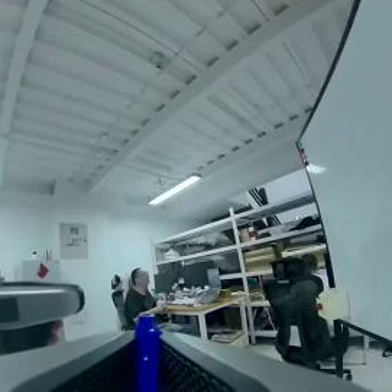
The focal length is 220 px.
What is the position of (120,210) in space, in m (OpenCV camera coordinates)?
(-1.333, 0.242, 3.748)

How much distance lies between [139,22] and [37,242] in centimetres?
293.3

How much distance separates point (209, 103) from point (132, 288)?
2.21m

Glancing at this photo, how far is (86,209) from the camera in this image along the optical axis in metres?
3.21

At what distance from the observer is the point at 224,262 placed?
198.41 inches

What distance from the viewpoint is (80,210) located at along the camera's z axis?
10.274ft

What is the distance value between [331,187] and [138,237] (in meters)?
3.48

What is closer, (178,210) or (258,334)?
(258,334)

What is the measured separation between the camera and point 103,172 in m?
3.02

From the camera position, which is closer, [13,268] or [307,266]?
[307,266]

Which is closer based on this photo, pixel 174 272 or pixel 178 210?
pixel 174 272

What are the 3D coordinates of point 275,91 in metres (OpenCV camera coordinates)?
(0.883, -1.132, 2.332)

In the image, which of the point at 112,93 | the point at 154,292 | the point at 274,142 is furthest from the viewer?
the point at 154,292

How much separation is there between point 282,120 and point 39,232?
3713 millimetres

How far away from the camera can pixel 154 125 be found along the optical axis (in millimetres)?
2316

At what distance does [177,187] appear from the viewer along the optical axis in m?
3.21

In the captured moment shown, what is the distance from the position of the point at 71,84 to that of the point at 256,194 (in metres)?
5.03

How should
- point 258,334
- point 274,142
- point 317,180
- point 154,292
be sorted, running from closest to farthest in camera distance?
point 317,180 → point 258,334 → point 274,142 → point 154,292

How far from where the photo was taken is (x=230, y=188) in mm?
3878

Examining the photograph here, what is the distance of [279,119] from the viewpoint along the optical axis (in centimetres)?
282.9

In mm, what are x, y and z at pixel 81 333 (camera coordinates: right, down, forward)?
(-1538, 1908, 2398)

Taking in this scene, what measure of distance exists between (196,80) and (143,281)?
7.063ft

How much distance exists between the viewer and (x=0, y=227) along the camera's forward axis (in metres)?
2.25
